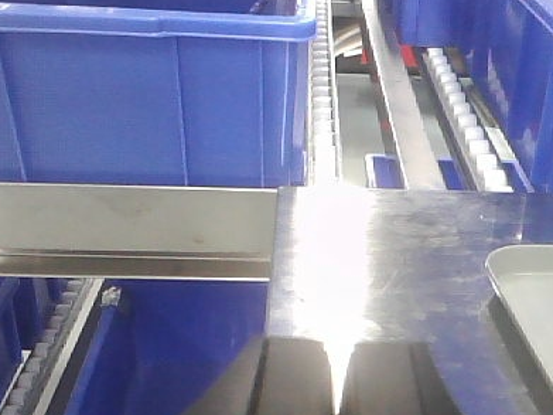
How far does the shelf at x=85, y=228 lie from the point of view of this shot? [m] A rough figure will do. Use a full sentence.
The estimated depth of the shelf at x=85, y=228 from the camera is 0.63 m.
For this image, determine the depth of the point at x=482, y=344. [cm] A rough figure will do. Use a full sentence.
The point at x=482, y=344 appears at a camera distance of 37 cm.
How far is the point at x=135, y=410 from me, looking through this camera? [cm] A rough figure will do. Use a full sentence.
The point at x=135, y=410 sits 113 cm from the camera.
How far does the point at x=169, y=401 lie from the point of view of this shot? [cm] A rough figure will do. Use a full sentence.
Seen from the camera, the point at x=169, y=401 lies at a depth of 115 cm.
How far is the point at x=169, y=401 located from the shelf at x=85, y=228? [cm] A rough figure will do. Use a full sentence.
The distance from the point at x=169, y=401 to the shelf at x=85, y=228 is 59 cm.
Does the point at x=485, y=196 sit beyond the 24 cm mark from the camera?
Yes
